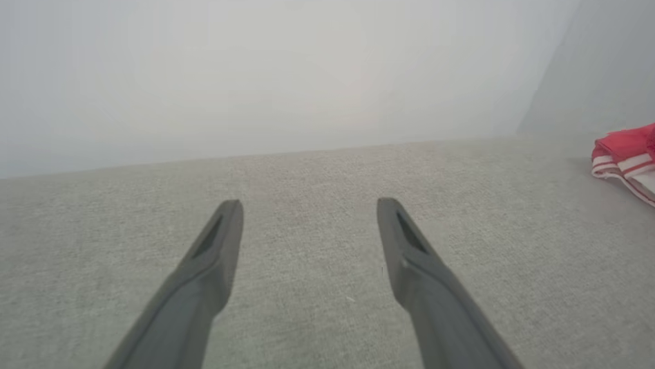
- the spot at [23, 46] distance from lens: 32.4 cm
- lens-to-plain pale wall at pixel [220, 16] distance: 37.9 cm
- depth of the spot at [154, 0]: 34.4 cm
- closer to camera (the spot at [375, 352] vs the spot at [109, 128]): the spot at [375, 352]
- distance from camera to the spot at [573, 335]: 17.0 cm
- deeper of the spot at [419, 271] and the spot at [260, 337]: the spot at [260, 337]
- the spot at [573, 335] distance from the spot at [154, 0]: 44.8 cm
